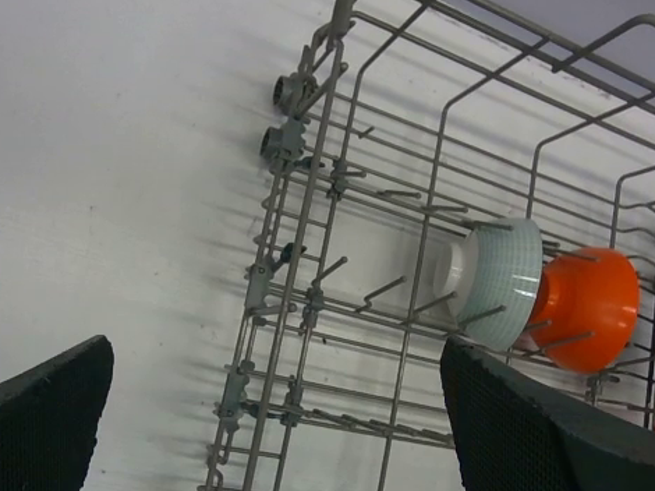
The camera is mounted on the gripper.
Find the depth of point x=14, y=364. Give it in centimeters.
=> 37.2 cm
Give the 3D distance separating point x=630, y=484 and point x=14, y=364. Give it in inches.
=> 16.0 in
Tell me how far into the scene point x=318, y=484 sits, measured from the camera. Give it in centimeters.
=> 44.5 cm
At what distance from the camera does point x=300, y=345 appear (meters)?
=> 0.456 m
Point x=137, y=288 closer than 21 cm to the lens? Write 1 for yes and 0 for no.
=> 0
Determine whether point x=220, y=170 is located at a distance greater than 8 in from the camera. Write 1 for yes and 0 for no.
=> 1
